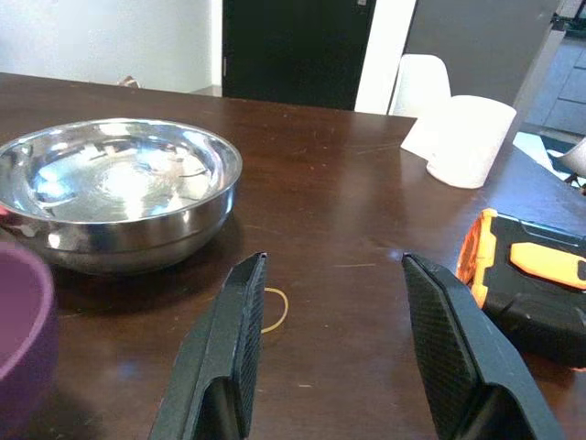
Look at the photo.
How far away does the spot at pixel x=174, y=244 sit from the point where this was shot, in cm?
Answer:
25.3 cm
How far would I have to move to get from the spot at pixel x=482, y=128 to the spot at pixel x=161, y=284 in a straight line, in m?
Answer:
0.391 m
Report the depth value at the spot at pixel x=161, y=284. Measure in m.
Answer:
0.279 m
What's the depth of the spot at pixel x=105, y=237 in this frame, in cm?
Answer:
22.4 cm
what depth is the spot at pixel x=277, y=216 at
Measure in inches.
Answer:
15.1 in
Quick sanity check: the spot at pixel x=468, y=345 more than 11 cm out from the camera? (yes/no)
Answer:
No
